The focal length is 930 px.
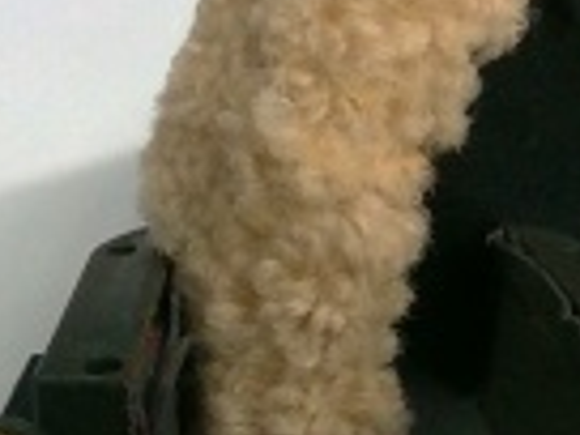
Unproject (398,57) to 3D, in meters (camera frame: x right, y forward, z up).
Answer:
(0.009, 0.079, 0.013)

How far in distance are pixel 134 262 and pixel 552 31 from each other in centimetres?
4.8

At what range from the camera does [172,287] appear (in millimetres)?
90

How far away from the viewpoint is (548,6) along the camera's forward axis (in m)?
0.092

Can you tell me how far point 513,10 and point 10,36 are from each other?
15.9cm

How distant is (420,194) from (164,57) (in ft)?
0.491

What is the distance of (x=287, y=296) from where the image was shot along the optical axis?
82mm

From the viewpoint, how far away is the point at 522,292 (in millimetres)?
91

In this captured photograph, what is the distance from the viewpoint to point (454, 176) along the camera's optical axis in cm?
9.3

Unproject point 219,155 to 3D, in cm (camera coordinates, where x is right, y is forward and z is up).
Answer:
(-0.6, 8.3, 0.5)

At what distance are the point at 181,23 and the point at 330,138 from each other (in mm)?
164

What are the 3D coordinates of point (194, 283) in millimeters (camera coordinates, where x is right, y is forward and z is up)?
(-9, 88, -6)

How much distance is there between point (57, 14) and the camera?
0.226 meters

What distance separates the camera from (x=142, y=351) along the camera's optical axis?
78 millimetres

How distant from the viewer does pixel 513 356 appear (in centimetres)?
9.2

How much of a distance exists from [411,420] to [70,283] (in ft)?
0.323

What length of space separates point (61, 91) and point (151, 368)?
5.59 inches

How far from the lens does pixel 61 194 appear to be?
19.0cm
